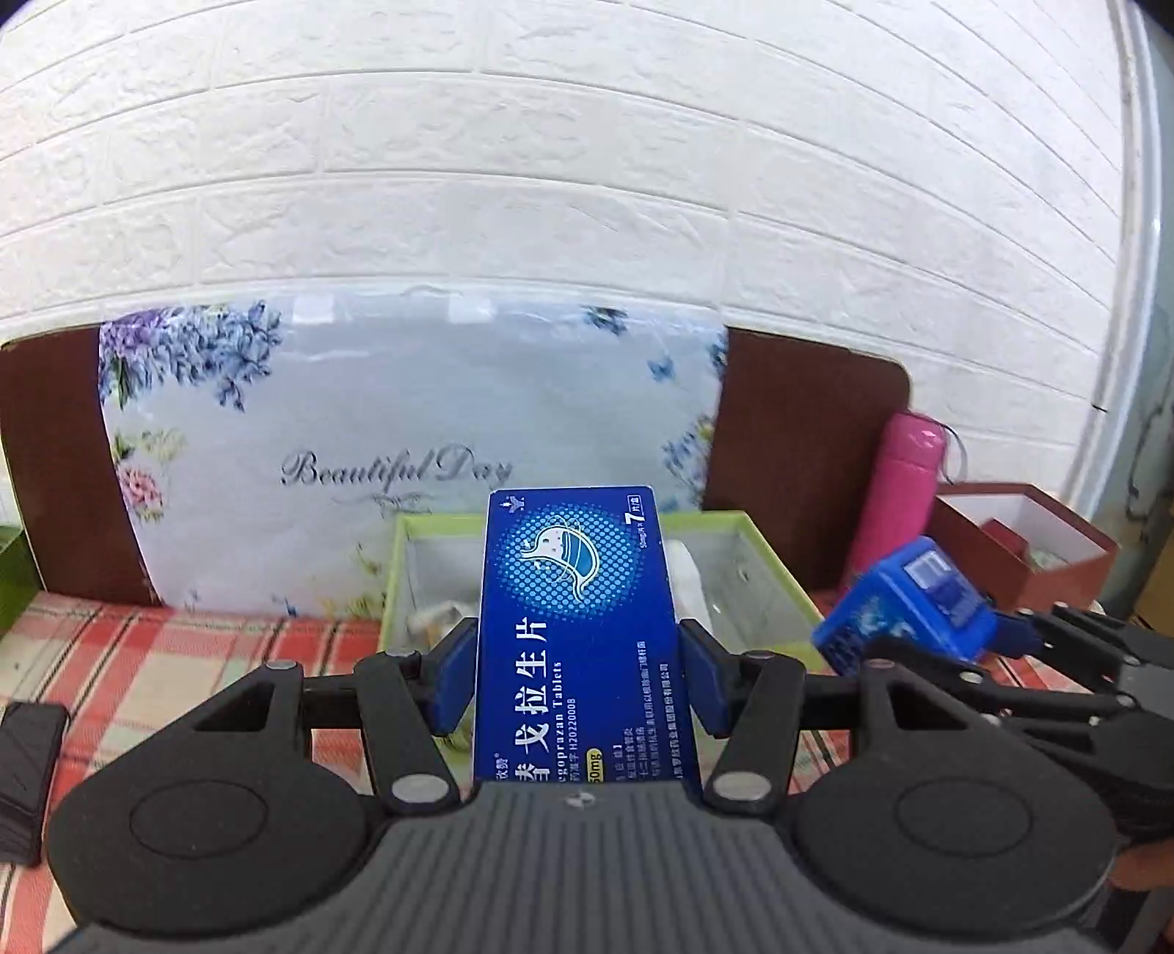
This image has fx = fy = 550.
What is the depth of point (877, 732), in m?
0.067
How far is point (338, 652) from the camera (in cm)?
38.4
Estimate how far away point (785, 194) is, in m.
0.366
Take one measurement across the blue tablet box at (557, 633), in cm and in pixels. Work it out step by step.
Real size ≈ 5.2 cm
Endpoints: (479, 631), (676, 636)
Apparent size = √((676 − 479)² + (636 − 631)²) = 197 px
